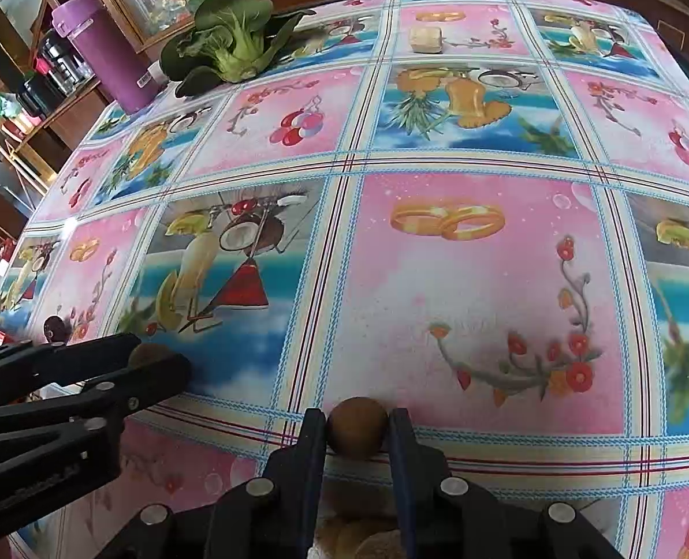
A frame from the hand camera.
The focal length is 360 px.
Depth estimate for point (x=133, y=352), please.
151 mm.

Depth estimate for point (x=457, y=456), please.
110 mm.

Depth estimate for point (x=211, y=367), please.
155 mm.

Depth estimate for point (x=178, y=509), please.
122 mm.

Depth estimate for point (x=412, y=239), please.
161 mm.

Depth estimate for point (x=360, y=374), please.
135 mm.

